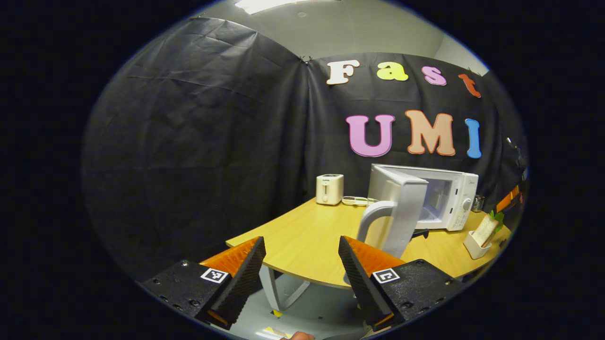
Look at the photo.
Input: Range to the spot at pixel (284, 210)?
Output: 83.6 centimetres
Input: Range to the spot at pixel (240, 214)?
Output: 57.3 centimetres
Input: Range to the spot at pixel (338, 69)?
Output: 91.6 centimetres
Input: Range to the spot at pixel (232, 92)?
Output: 51.0 centimetres
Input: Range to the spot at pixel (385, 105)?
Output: 73.9 centimetres
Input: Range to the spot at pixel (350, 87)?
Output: 86.4 centimetres
